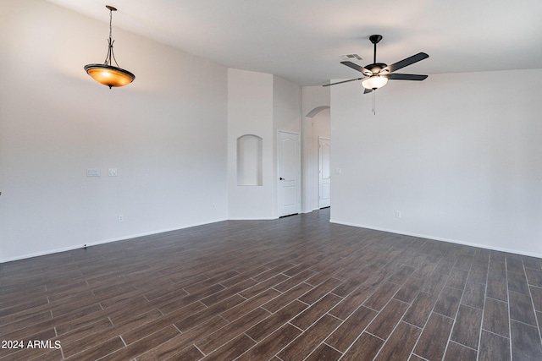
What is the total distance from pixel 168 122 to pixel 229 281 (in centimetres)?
346

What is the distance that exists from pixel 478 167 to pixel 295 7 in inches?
152

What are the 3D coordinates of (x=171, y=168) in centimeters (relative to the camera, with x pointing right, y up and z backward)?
(-200, 24, -485)

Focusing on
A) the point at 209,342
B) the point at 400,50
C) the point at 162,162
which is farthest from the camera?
the point at 162,162

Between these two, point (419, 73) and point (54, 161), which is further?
point (419, 73)

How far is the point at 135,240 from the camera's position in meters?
4.20

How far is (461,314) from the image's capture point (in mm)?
2152

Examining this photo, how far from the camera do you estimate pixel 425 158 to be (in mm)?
4539

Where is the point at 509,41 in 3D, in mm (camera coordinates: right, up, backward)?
(3093, 1802, -3131)

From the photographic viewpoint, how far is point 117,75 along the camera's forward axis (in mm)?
3307

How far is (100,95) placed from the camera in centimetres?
393

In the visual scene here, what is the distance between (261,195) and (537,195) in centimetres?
490

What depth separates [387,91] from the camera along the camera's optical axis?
194 inches

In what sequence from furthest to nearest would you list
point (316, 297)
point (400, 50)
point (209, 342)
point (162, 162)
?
point (162, 162) > point (400, 50) > point (316, 297) > point (209, 342)

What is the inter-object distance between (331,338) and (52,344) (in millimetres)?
2015

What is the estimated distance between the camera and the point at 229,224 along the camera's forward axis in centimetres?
546

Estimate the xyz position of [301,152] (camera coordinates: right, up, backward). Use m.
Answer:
(0.90, 0.81, -7.00)

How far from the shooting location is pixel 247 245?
3986mm

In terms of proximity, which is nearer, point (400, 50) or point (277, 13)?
point (277, 13)

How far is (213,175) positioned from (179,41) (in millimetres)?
2737

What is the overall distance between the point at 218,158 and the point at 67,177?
9.25ft

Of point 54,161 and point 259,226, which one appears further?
point 259,226

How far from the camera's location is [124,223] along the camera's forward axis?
4.25 metres
